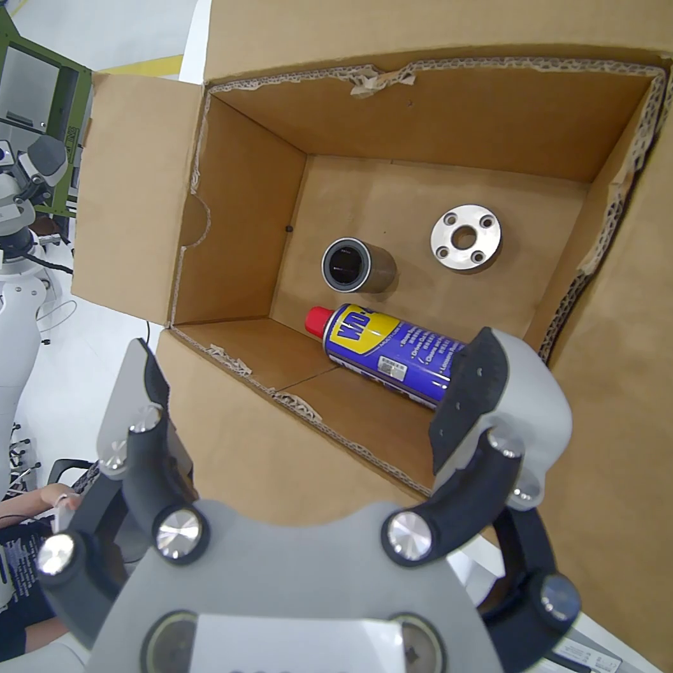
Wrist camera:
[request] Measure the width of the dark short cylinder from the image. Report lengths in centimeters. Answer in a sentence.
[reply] I'd put it at 4.7 cm.
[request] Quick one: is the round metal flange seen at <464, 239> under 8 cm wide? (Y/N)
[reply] Y.
